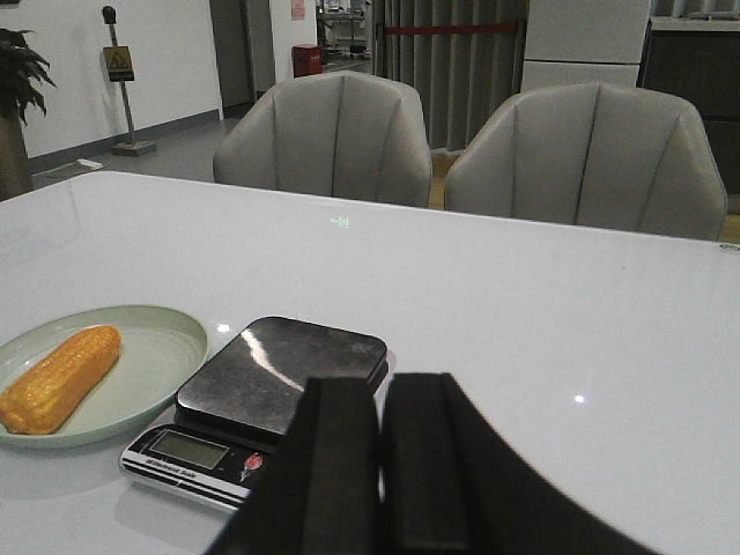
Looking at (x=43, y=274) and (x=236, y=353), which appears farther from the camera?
(x=43, y=274)

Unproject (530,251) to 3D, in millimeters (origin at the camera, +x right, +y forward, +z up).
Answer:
(221, 771, 17)

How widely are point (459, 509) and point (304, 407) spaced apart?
3.3 cm

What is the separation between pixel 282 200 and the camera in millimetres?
977

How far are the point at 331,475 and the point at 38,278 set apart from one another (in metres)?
0.76

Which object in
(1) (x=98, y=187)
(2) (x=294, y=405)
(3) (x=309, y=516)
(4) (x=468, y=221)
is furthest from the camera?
(1) (x=98, y=187)

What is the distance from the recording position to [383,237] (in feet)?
2.69

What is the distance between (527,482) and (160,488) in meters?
0.37

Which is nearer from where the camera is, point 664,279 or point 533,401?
point 533,401

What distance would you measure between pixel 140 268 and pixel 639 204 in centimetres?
85.6

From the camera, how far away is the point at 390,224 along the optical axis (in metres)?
0.87

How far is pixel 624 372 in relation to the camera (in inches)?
20.60

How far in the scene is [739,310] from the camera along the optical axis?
61.7 centimetres

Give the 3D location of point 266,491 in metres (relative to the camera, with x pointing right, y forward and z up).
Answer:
(-0.013, 0.076, -0.030)

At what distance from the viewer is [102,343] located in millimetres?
514

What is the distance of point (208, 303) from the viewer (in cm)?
65.2

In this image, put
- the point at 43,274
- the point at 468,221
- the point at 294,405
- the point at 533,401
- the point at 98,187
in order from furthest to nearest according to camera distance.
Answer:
the point at 98,187, the point at 468,221, the point at 43,274, the point at 533,401, the point at 294,405

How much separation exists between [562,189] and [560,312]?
0.57 meters

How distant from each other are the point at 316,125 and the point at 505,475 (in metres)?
1.25

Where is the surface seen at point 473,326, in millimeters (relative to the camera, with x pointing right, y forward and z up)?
(112, 598, -66)

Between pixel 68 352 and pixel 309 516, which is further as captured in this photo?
pixel 68 352

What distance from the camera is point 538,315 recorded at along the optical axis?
61.8 cm

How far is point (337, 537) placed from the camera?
0.225 feet
